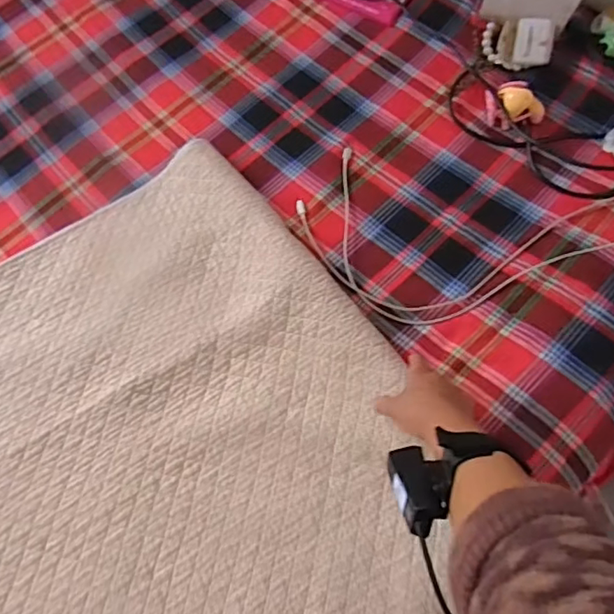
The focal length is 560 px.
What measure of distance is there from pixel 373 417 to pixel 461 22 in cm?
62.8

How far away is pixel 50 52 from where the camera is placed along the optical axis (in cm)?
88.3

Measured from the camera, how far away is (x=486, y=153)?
2.595ft

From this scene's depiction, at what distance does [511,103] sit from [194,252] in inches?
19.31

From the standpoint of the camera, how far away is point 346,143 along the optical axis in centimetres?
81.0

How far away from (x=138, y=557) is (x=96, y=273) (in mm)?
359

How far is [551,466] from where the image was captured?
0.660m

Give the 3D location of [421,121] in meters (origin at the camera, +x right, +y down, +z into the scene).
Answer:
(0.171, -0.278, 0.819)

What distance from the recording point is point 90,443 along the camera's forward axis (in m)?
0.685

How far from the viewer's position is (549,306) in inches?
28.25

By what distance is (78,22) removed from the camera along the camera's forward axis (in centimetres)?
89.9

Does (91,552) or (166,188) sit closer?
(91,552)

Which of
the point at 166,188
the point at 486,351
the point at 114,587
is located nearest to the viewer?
the point at 114,587

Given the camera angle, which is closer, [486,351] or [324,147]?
[486,351]

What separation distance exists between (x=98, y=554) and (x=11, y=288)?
362 mm

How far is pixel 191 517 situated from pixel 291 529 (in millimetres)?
116

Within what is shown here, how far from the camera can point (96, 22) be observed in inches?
35.36

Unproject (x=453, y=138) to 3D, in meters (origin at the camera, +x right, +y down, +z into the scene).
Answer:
(0.215, -0.248, 0.806)

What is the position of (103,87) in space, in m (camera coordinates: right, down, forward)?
(-0.325, -0.350, 0.859)

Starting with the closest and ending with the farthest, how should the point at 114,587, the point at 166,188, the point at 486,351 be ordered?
1. the point at 114,587
2. the point at 486,351
3. the point at 166,188

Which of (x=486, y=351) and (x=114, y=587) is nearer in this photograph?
(x=114, y=587)

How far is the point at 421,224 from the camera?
0.766 metres

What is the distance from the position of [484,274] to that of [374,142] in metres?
0.251
